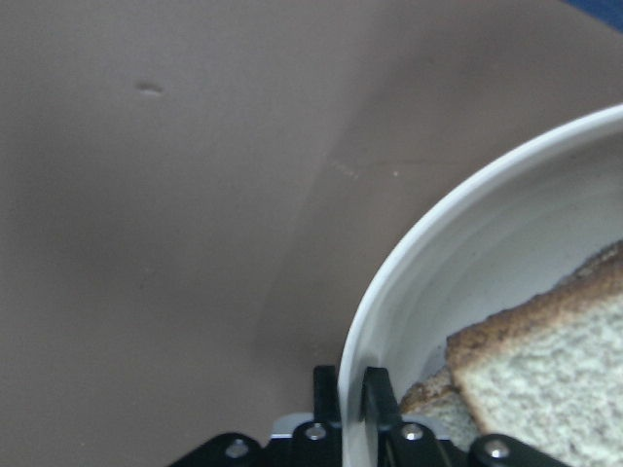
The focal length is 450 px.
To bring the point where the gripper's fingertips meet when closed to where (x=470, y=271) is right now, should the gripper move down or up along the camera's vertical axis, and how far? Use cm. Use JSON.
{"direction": "up", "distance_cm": 4.5}

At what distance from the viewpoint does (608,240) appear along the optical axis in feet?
0.493

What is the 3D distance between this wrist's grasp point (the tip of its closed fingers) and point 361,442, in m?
0.017

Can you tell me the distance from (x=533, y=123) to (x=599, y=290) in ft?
0.188

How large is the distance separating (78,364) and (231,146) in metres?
0.090

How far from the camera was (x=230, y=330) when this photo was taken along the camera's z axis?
15.1 cm

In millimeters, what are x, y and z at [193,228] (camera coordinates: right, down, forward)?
(-37, -2, 139)

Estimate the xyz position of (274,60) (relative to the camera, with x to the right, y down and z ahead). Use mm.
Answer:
(-11, -49, 126)

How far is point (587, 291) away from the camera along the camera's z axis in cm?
14.6

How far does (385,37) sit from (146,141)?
7.4 centimetres

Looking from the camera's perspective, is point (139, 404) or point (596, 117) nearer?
point (596, 117)

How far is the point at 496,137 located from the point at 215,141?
84mm

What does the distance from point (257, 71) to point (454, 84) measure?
0.186 feet

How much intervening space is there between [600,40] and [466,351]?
10.4cm

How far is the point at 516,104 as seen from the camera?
134 mm

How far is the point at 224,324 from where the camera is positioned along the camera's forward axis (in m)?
0.150

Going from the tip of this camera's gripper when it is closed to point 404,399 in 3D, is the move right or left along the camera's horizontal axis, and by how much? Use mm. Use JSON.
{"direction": "right", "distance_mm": 20}

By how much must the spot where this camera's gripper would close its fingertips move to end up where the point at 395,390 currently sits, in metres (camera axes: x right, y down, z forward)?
(0.017, -0.001, 0.003)

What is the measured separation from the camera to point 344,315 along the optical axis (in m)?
0.152

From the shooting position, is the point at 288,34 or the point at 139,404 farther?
the point at 139,404

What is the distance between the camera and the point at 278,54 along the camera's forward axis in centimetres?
12.6

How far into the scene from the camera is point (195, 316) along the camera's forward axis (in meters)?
0.149

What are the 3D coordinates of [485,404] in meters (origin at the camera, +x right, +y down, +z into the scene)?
(0.056, 0.056, 0.148)

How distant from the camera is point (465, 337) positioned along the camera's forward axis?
15.6cm

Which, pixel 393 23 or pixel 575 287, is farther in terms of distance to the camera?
pixel 575 287
